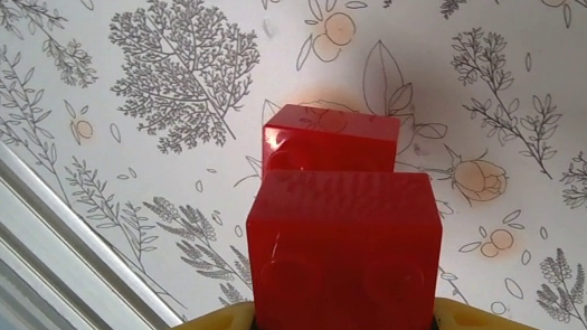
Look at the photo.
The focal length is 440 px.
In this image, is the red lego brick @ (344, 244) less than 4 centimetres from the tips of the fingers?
Yes
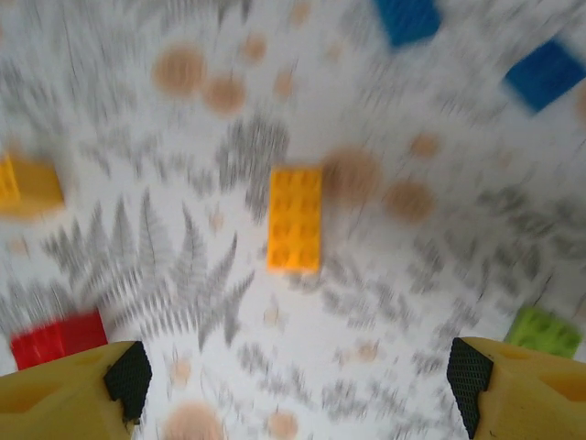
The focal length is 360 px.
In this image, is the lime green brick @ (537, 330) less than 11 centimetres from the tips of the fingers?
No
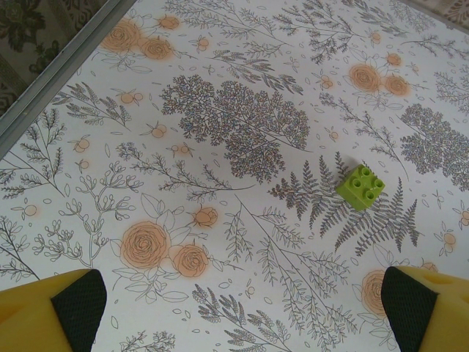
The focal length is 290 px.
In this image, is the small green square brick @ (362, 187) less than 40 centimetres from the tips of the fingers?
Yes
